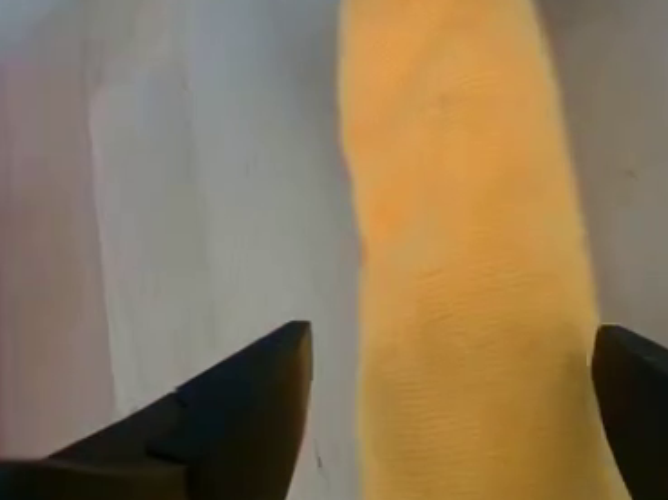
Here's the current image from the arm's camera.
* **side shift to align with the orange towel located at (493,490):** Right 7 mm
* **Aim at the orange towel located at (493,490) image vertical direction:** Down
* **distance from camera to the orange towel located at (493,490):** 111 mm
